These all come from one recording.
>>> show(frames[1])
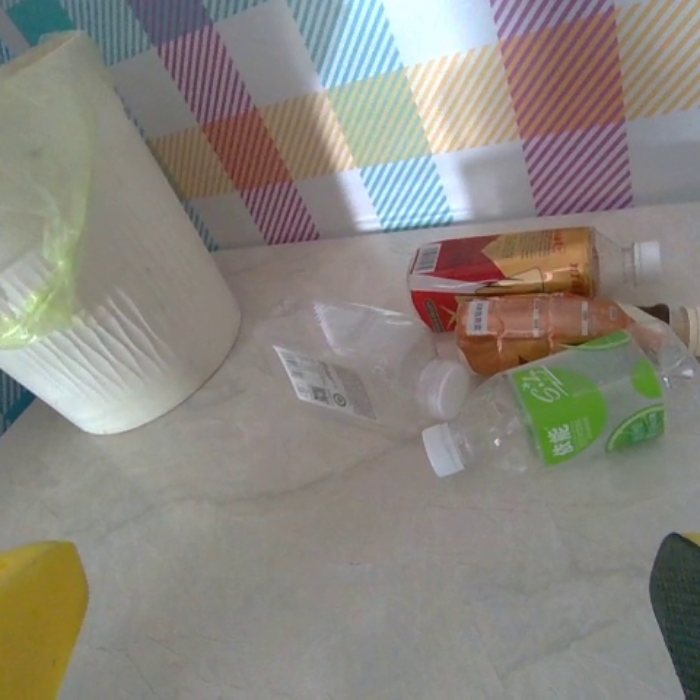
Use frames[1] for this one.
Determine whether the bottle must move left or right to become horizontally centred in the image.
left
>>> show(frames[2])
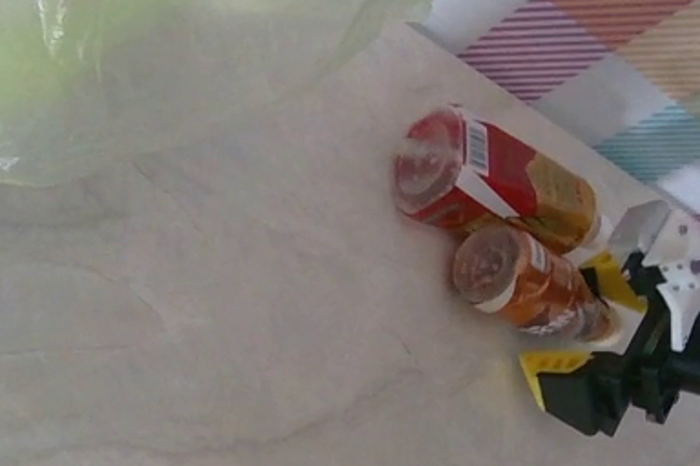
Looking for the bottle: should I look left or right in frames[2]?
right
